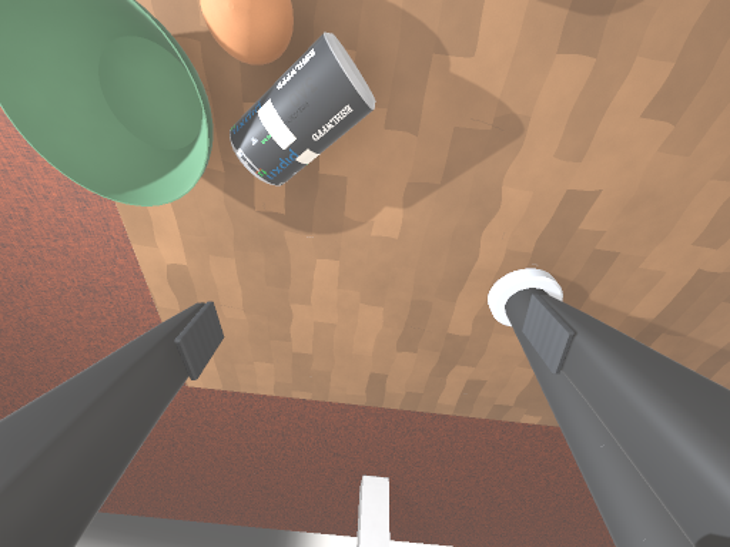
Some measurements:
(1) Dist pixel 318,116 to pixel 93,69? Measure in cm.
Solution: 23
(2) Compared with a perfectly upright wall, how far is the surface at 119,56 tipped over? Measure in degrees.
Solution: 90
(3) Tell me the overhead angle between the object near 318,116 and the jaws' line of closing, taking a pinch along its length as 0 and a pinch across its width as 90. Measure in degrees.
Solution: 35
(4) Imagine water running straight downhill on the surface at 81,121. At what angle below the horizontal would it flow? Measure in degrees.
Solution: 56
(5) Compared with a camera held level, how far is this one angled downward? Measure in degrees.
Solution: 54
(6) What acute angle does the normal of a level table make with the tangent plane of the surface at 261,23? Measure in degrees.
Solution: 54
